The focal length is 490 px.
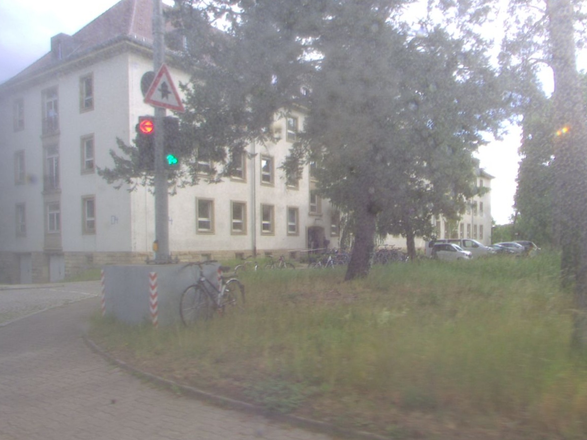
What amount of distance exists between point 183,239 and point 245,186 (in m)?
6.46

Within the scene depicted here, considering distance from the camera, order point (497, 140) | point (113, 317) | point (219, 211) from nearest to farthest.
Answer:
point (113, 317) → point (497, 140) → point (219, 211)

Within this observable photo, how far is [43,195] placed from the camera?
34.2 meters

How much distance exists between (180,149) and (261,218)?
27418 mm

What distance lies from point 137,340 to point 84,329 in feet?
7.21

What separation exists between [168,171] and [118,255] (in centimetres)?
2162

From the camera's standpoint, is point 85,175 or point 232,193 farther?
point 232,193

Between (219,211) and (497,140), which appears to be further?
(219,211)

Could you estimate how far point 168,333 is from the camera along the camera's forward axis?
706 cm

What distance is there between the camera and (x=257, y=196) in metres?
35.9

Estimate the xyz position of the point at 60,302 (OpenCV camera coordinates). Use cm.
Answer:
(-621, 215, 1369)

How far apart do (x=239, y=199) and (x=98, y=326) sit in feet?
86.7

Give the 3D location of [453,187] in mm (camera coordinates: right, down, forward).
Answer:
(9117, -1776, 27637)

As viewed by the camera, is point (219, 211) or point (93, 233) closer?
point (93, 233)

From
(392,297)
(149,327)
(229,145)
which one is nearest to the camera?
(149,327)

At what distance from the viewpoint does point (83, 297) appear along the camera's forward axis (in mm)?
13706

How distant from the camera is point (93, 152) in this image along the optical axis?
103 ft

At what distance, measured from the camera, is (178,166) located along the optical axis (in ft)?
28.2

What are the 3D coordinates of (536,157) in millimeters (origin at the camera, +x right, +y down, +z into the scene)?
(22135, -5480, 43827)

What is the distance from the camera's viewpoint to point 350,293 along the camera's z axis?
1207cm

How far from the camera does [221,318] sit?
7.72 meters

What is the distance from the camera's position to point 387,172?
12.2 m

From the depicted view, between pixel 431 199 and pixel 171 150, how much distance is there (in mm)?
20583
